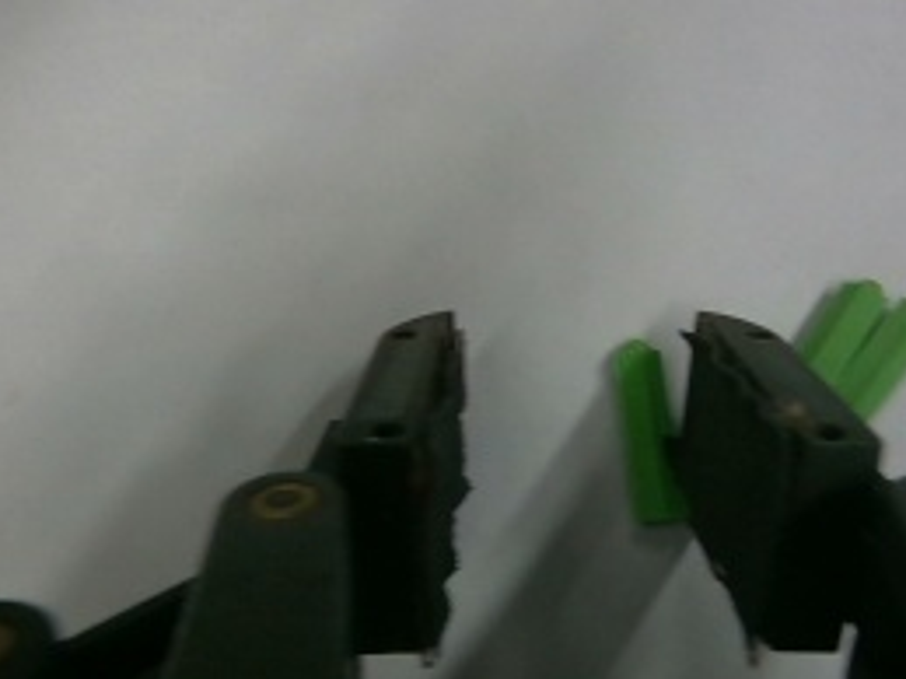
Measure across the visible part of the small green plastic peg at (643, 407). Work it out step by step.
True size: about 2.7 cm
Edges: (634, 340), (659, 524)
Size in the image = sqrt((659 - 634)^2 + (524 - 340)^2) = 186 px
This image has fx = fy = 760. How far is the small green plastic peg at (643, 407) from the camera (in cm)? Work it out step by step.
Depth = focal length * true size / size in the image = 760 * 2.7 / 186 = 11.0 cm
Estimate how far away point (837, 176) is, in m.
0.121
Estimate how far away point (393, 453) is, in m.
0.070
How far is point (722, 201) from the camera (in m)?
0.120
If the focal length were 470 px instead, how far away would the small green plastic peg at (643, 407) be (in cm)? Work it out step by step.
Depth = focal length * true size / size in the image = 470 * 2.7 / 186 = 6.8 cm
